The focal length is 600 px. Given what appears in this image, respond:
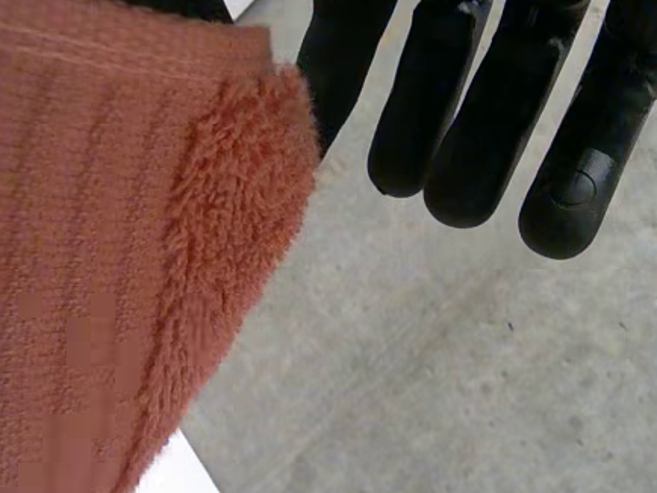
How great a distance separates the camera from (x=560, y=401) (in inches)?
25.93

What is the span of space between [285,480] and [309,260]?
0.287 metres

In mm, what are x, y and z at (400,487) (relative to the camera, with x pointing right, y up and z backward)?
(87, -289, -711)

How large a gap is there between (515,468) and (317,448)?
0.248 m

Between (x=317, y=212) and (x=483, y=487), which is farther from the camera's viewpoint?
(x=317, y=212)

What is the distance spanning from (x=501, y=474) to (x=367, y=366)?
20.5 centimetres

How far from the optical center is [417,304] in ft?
2.470

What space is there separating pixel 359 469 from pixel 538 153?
1.486 ft

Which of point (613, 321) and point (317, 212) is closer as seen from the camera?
point (613, 321)

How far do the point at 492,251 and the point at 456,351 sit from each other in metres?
0.131

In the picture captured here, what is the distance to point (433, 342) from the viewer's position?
734 mm

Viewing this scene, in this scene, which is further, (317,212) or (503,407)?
(317,212)

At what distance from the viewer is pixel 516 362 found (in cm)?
68.8

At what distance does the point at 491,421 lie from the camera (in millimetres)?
685

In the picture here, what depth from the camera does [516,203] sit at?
28.67 inches

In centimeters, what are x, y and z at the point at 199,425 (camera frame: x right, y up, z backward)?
(-17.7, -24.8, -84.2)

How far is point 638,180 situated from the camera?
0.675 m

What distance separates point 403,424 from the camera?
0.727 metres

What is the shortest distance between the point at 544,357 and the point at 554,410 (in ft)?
0.197

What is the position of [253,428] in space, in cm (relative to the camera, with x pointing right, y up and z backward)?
(-9.8, -24.3, -80.8)

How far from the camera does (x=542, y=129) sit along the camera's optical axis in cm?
73.7
